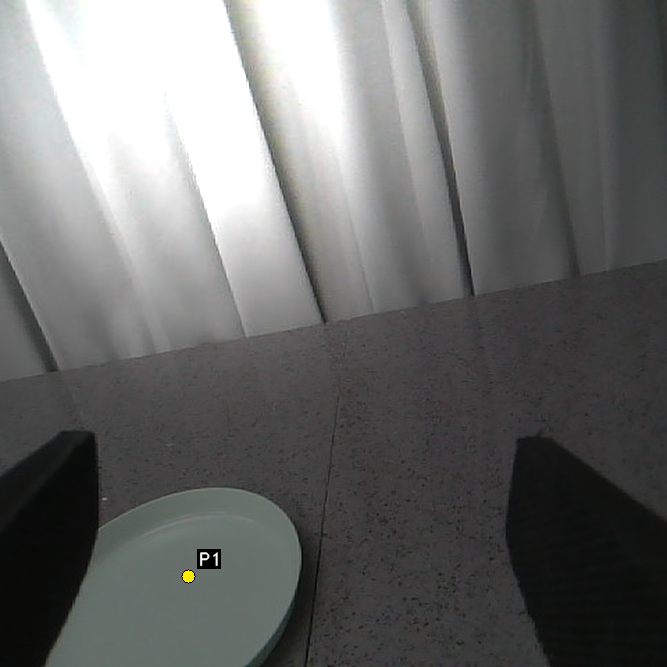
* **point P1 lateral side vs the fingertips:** left
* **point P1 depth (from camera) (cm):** 46.3
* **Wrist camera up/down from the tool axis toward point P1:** down
